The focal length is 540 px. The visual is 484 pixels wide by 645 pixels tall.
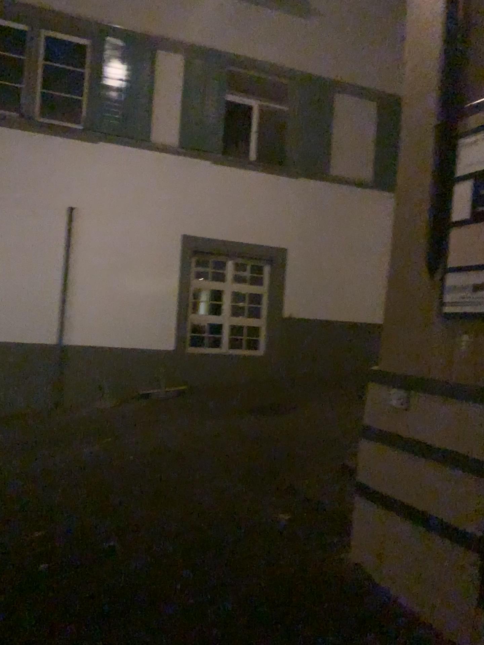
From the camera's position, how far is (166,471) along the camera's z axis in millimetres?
4938

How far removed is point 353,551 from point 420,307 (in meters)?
1.55

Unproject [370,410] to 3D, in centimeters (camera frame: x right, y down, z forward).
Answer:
(80, 59, 332)

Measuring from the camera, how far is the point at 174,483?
4645 mm

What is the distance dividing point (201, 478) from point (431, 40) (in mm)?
3747

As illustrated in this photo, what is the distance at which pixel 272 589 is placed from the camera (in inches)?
119

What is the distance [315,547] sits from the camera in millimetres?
3461

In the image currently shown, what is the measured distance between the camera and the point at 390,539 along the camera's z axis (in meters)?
3.03

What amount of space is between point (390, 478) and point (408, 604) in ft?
2.10

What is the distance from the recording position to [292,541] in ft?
11.7

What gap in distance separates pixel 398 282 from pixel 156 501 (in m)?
2.56

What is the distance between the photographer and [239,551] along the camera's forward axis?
344 centimetres

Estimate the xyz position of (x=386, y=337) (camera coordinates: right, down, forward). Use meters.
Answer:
(0.88, 0.14, 3.28)

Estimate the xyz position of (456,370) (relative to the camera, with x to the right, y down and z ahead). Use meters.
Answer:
(1.11, 0.28, 2.78)

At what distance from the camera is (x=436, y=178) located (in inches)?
119

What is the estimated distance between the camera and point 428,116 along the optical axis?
10.3 feet
